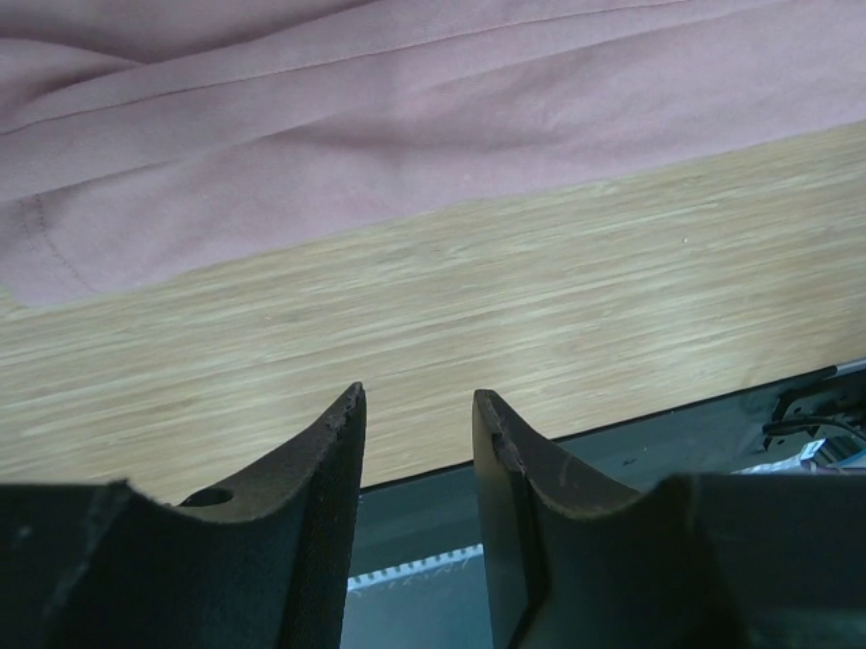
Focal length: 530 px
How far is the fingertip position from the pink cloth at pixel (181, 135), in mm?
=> Approximately 116 mm.
